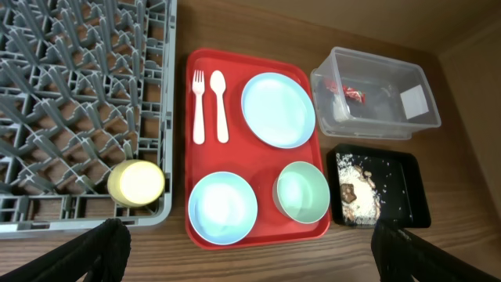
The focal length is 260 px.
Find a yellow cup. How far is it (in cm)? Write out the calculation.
Location: (137, 182)
Edges: (107, 183), (164, 183)
Apparent span = 164 - 107 = 57 px
Real span: about 7.2 cm
Depth = focal length * real span / apparent span = 260 * 7.2 / 57 = 32.8 cm
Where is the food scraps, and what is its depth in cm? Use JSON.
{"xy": [352, 192], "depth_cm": 56.8}
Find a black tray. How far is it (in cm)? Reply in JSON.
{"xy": [415, 188], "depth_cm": 63.5}
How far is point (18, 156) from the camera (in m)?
0.37
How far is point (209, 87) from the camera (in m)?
0.54
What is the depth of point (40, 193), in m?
0.37
